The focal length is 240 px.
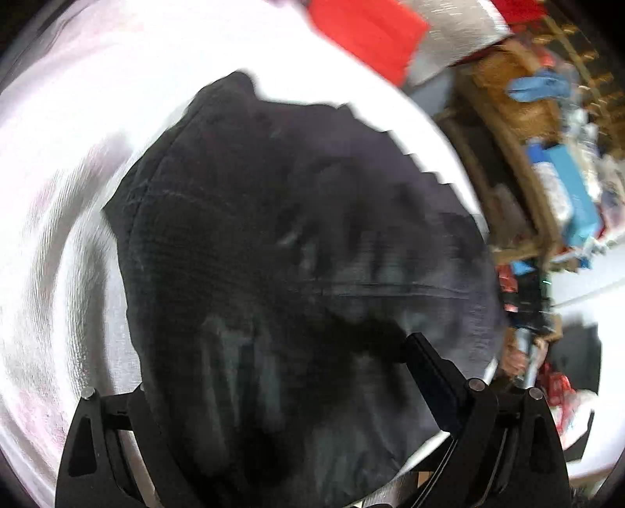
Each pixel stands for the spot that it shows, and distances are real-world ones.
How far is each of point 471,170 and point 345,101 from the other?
81.6 centimetres

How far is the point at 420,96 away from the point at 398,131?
0.737 m

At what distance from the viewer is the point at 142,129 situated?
128 millimetres

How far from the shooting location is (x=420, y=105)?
850mm

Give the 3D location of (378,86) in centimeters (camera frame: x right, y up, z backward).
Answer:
(16.3, 44.2, -44.3)

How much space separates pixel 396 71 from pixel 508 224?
685 millimetres

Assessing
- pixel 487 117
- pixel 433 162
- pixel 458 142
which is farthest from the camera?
pixel 458 142

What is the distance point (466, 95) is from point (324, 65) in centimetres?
73.0

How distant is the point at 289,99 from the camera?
0.786 feet

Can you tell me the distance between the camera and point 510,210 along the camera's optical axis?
68.8 centimetres

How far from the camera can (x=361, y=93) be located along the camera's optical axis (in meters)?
0.361

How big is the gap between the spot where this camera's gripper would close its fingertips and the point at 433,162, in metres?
0.507

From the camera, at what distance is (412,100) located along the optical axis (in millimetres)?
831

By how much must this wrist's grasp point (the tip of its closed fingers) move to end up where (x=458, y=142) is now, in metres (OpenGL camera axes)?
(0.679, 0.612, -0.710)

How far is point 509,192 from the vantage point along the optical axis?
0.703 m

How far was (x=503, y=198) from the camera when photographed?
2.376 ft

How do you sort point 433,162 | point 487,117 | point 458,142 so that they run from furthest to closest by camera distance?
point 458,142 → point 487,117 → point 433,162

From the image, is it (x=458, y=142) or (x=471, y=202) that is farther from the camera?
(x=458, y=142)

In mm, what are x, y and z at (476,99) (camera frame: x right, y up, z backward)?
(616, 629, -562)

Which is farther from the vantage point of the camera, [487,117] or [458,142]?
[458,142]

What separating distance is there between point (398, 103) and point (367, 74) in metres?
0.113

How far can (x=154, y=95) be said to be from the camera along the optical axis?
0.139 meters

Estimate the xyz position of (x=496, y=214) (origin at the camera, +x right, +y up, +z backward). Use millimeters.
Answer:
(729, 210, -719)

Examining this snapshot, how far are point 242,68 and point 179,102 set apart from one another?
0.400 ft

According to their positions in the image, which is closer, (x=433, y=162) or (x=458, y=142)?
(x=433, y=162)
